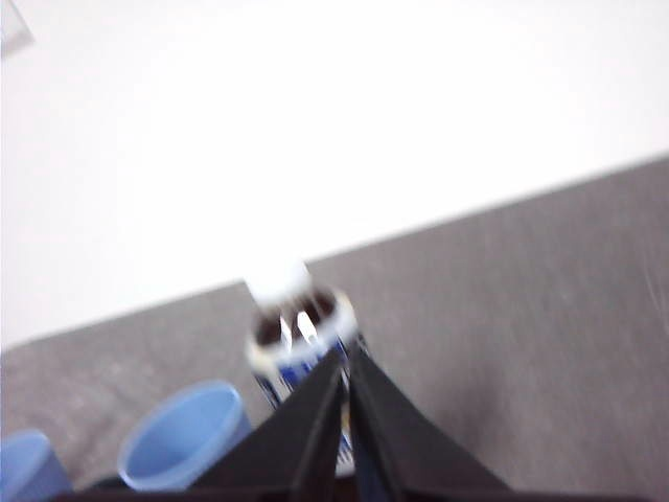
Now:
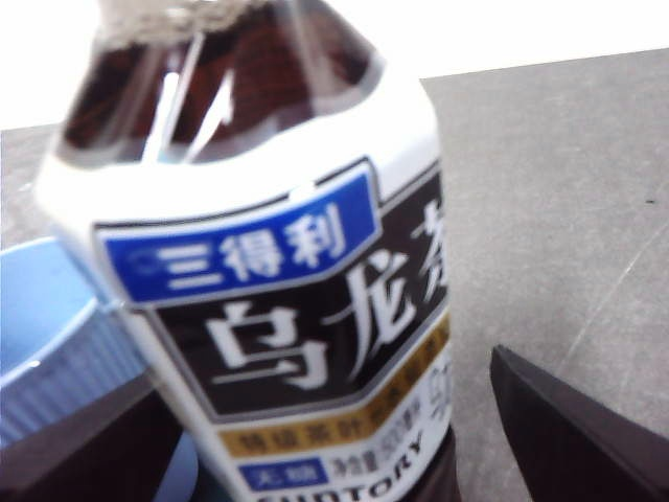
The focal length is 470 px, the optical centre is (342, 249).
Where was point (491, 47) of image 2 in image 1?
[438, 204]
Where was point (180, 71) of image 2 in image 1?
[288, 320]
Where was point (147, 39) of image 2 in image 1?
[277, 312]
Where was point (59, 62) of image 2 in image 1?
[127, 264]
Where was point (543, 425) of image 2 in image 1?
on the gripper
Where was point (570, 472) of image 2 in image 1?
on the gripper
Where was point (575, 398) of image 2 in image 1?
on the gripper
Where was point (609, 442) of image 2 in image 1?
on the gripper
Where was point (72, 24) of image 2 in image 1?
[138, 237]
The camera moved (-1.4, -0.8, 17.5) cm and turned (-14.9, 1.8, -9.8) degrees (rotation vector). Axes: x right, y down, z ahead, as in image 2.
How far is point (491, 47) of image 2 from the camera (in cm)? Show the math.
Same point in image 1: (438, 204)
Lens distortion: small
With the camera's turn undone = (438, 204) rotated by (14.9, -1.8, 9.8) degrees = (445, 93)
Shift in x = 445 - 491 = -46 px
Pixels from centre = 445 - 342 = 103 px
Depth = (focal length × move right - pixels from centre × move ahead) / shift = (470 × (-1.4) - 103 × 17.5) / (-46) = (-658 - 1802.5) / (-46) = -2460.5 / (-46) = 53.5 cm
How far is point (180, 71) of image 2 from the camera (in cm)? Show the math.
Same point in image 1: (288, 320)
Lens distortion: small
With the camera's turn undone = (288, 320) rotated by (14.9, -1.8, 9.8) degrees = (272, 186)
Shift in y = 186 - 71 = 115 px
Pixels from centre = 186 - 249 = -63 px
Depth = (focal length × move down - pixels from centre × move ahead) / shift = (470 × (-0.8) - (-63) × 17.5) / 115 = (-376 - (-1102.5)) / 115 = 726.5 / 115 = 6.3 cm
